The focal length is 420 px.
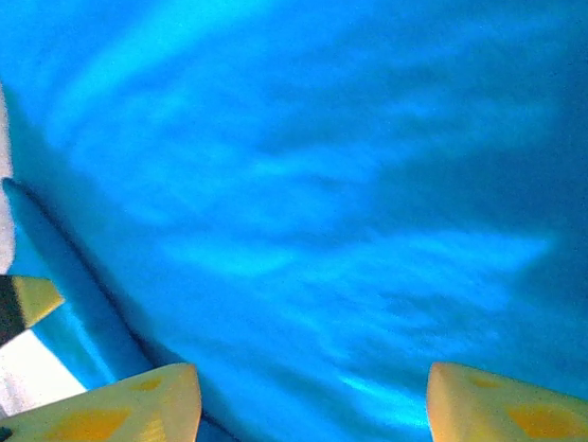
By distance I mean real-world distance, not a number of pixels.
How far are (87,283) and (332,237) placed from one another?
7.93 inches

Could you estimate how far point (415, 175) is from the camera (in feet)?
0.396

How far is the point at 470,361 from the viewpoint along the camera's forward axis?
0.387 ft

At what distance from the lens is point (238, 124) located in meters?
0.165

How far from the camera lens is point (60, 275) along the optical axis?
281 millimetres

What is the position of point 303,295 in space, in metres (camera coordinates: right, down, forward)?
(0.004, 0.028, 0.156)

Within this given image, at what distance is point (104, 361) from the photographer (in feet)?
0.808

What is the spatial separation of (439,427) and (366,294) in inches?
2.25

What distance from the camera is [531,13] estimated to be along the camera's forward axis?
0.318 ft

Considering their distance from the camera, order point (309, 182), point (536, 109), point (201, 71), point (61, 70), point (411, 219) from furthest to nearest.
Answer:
point (61, 70), point (201, 71), point (309, 182), point (411, 219), point (536, 109)

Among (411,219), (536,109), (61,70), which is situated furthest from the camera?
(61,70)

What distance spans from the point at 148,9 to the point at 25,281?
189mm

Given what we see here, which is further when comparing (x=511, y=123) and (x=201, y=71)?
(x=201, y=71)

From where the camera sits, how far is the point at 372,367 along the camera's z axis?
0.461 feet

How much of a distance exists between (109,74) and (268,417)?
18.7cm

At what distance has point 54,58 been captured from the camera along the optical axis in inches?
10.31

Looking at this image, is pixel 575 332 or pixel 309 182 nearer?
pixel 575 332

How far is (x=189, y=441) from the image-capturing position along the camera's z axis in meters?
0.087

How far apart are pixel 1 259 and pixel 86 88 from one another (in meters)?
0.301

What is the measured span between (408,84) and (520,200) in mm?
45

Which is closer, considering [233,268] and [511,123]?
[511,123]

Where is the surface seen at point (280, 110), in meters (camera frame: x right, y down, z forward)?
(-0.005, -0.040, 0.151)

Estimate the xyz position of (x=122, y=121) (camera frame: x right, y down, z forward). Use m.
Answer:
(-0.089, -0.052, 0.219)
